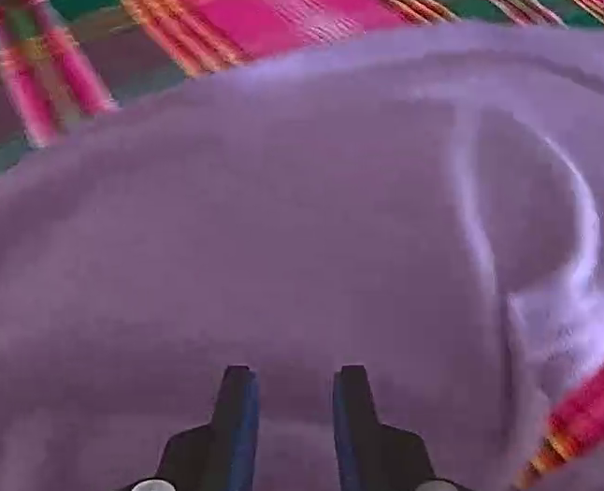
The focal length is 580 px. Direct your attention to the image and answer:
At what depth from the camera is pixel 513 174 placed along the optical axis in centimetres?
22.2

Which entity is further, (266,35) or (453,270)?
(266,35)

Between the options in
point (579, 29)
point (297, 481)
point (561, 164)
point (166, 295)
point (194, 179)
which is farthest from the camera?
point (579, 29)

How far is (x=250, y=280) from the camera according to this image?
0.186 metres

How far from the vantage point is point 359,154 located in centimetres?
21.9

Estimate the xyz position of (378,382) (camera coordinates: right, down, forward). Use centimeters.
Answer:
(2.3, 4.1, 16.6)

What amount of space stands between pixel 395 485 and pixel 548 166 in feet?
0.611

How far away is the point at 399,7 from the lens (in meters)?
0.301

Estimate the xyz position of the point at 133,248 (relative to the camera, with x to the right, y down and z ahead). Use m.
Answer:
(-0.057, 0.001, 0.188)

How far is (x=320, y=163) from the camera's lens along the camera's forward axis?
0.215 meters

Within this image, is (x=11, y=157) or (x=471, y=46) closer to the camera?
(x=11, y=157)

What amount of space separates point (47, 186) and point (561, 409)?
0.203 m

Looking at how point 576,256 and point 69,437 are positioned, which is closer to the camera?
point 69,437

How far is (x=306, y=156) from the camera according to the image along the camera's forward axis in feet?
0.708

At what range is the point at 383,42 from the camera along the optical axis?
26.6 centimetres

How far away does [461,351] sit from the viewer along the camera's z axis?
17.5 cm

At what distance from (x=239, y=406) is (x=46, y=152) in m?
0.162

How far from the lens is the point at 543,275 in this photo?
0.644 ft

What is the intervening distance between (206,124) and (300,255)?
0.070 m

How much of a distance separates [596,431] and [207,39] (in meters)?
0.243

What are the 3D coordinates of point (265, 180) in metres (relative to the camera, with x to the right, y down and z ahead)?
(-0.013, -0.023, 0.207)

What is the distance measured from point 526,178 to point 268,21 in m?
0.153

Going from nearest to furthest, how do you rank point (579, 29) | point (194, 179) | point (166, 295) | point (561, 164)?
point (166, 295) < point (194, 179) < point (561, 164) < point (579, 29)
